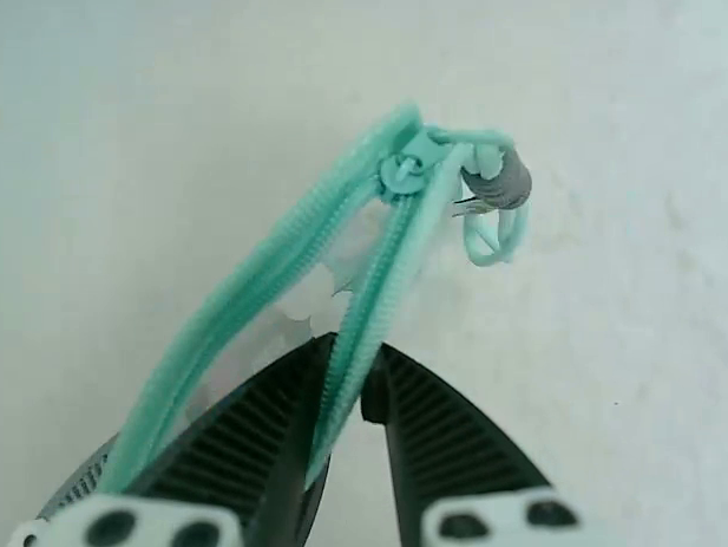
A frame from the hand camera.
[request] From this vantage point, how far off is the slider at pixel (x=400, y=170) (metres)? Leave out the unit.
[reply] 0.130
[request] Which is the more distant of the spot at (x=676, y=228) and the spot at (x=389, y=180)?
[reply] spot at (x=676, y=228)
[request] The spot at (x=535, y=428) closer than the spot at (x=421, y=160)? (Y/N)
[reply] N.
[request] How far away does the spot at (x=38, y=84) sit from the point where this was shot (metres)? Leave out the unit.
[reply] 0.389
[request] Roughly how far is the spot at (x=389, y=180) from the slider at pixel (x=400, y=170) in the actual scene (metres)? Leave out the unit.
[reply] 0.004
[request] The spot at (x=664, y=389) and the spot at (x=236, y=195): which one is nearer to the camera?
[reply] spot at (x=664, y=389)
